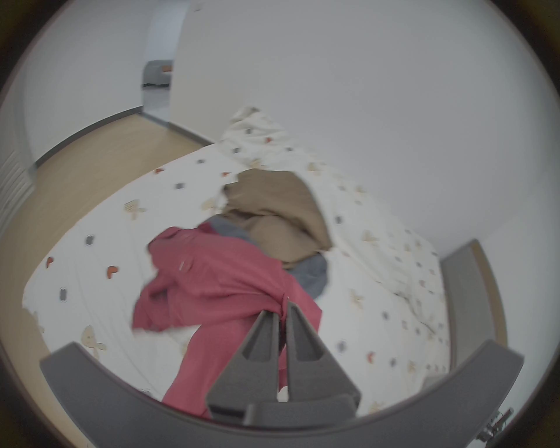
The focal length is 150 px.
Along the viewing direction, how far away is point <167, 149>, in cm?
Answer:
110cm
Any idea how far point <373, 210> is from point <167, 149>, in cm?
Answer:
172cm
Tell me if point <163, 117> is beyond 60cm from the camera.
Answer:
yes
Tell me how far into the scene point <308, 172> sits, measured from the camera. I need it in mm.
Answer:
717mm
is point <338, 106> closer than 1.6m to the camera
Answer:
yes
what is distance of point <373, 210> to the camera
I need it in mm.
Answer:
803mm
